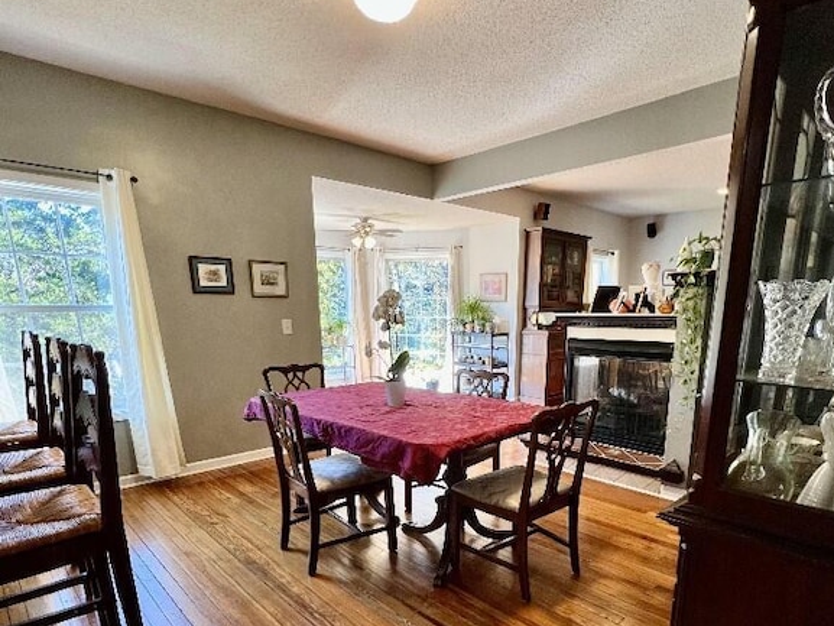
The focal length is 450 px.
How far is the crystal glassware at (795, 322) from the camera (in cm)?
102.3
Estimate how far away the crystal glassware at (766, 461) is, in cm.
106.6
